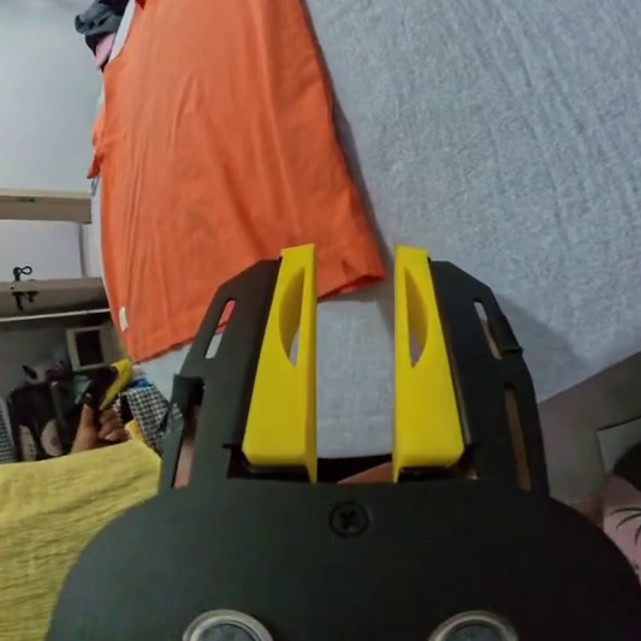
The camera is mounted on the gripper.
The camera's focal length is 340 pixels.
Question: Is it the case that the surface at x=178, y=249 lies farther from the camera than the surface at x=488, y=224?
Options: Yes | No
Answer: Yes

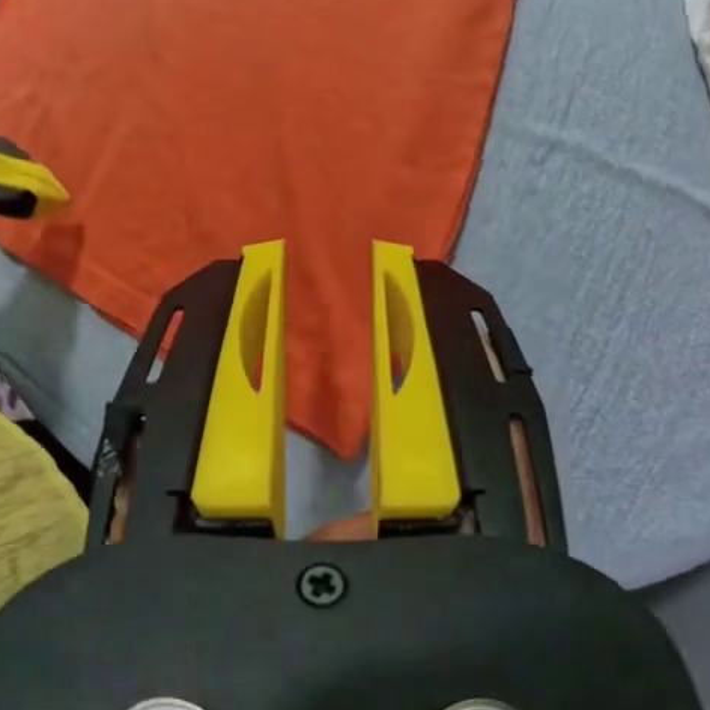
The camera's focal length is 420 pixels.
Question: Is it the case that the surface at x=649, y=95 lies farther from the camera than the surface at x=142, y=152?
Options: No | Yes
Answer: No

